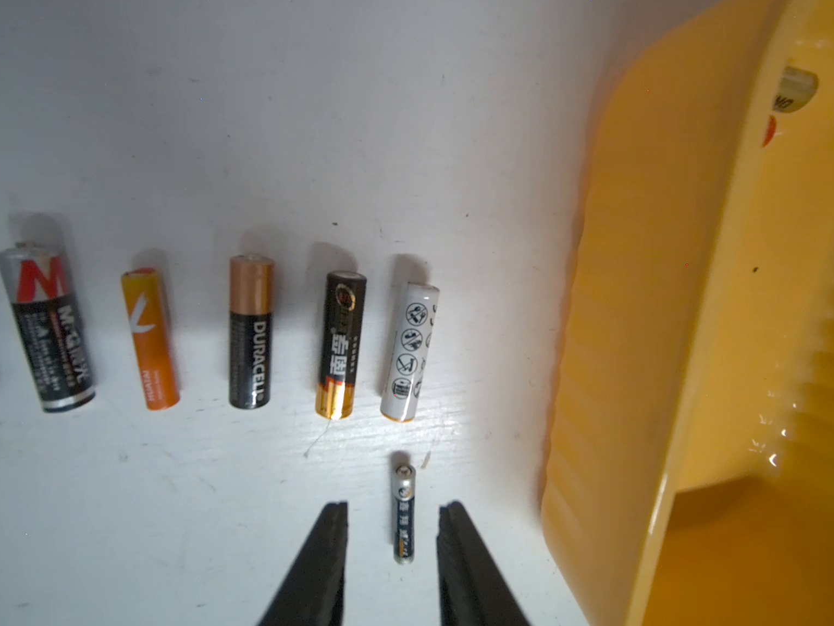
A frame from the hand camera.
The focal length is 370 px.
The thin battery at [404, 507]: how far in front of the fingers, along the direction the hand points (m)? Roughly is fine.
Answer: That'd be 0.04 m.
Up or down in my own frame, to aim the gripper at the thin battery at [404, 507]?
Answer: You'd move down.
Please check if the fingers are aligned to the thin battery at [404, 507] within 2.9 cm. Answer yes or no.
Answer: no
